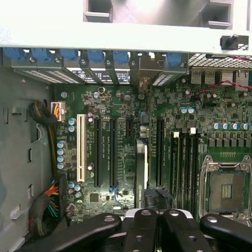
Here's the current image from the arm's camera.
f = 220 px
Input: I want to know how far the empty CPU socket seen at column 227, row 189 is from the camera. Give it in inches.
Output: Roughly 11.7in.
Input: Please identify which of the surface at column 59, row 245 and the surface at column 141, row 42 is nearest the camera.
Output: The surface at column 59, row 245.
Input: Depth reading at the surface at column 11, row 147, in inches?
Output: Roughly 8.0in.
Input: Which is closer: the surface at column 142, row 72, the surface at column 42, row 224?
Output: The surface at column 142, row 72.
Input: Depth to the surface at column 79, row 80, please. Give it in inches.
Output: Roughly 10.1in.
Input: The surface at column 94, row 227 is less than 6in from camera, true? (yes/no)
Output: Yes.
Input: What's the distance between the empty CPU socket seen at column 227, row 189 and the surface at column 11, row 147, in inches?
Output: Roughly 10.5in.
